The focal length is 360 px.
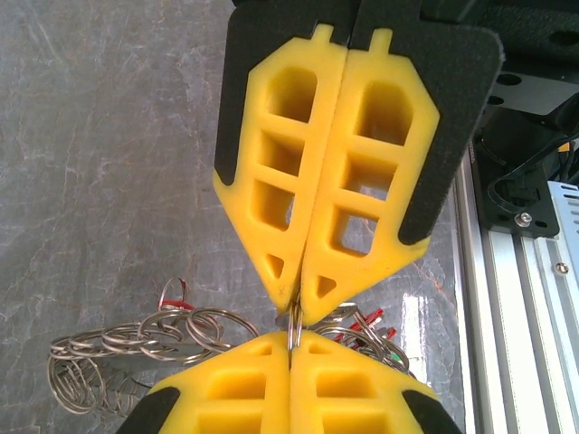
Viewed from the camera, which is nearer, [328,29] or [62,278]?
[328,29]

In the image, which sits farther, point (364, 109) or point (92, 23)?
point (92, 23)

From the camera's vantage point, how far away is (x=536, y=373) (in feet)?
0.870

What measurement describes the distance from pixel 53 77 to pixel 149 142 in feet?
0.506

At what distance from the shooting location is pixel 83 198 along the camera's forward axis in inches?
12.49

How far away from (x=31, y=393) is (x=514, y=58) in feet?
1.036

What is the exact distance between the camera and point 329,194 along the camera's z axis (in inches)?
2.97

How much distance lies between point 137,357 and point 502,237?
1.063 feet

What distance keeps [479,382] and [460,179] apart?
7.35 inches

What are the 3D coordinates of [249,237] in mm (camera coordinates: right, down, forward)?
(-9, 5, 86)

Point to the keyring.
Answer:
(295, 327)

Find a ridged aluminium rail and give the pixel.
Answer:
(507,298)

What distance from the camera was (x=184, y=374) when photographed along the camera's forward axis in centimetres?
6.9

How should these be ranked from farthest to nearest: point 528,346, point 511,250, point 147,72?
1. point 147,72
2. point 511,250
3. point 528,346

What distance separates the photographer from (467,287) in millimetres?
297

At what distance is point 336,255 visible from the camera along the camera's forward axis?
0.079 m

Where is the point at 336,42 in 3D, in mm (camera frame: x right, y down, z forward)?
(10, -33, 66)

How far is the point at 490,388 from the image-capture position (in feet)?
0.847

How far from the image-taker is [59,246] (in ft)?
0.958
